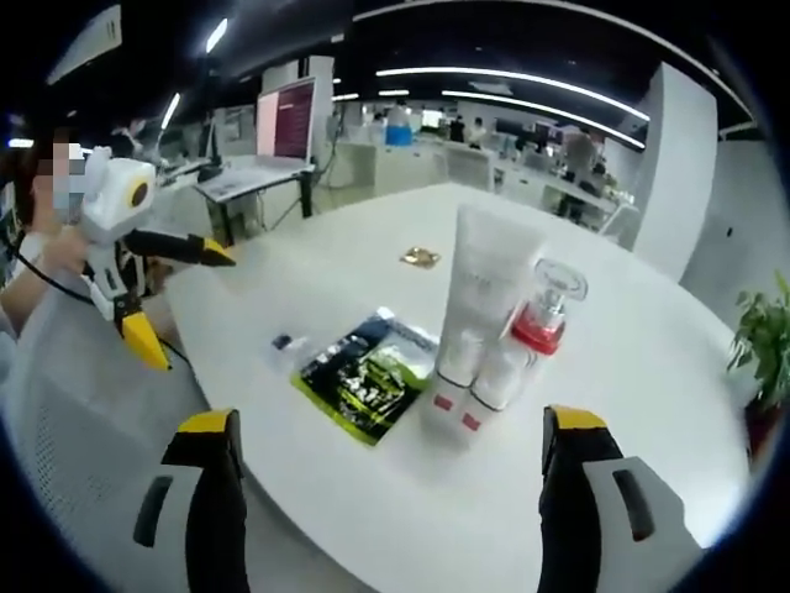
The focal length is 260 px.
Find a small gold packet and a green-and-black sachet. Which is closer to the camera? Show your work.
Small gold packet: at (421, 256), depth ~ 49.8 cm
Green-and-black sachet: at (365, 377), depth ~ 26.9 cm
Depths: 26.9 < 49.8
Answer: green-and-black sachet
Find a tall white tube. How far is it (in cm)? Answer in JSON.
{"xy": [482, 290], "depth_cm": 17.1}
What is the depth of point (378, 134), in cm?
283.5
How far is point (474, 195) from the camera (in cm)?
94.4
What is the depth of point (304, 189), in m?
0.765
